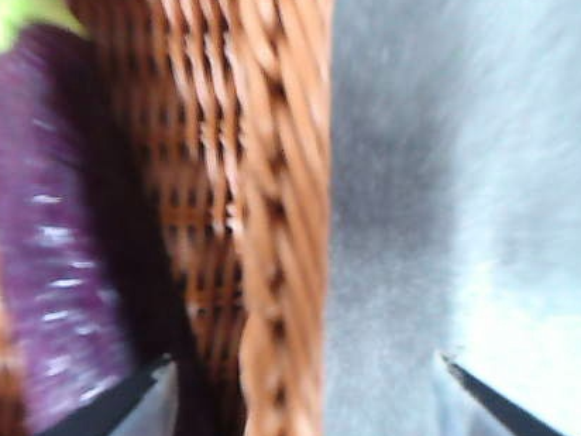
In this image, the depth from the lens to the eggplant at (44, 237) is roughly 14 cm.
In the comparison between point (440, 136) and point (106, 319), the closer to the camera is point (106, 319).
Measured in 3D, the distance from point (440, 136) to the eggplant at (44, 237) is 10 cm.
